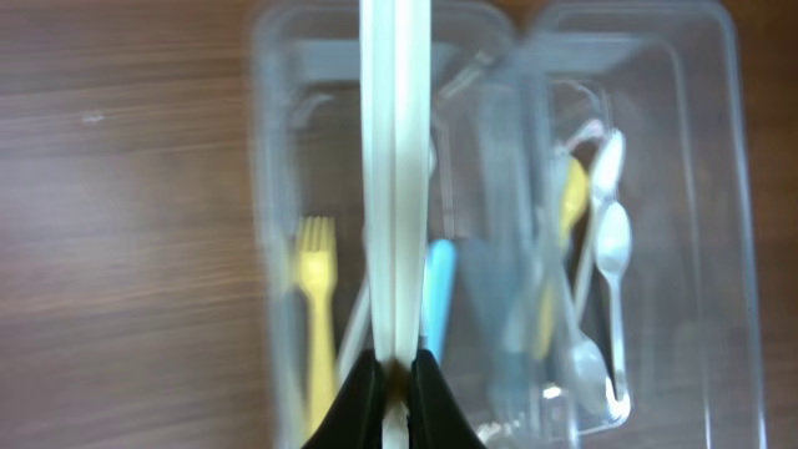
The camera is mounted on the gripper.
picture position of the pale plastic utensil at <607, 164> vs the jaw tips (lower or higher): higher
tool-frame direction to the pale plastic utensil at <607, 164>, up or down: down
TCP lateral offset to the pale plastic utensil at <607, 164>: 171mm right
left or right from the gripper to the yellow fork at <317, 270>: left
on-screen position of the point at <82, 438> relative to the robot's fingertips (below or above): below
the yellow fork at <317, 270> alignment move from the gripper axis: 58mm left; 82mm down
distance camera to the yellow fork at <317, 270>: 286mm
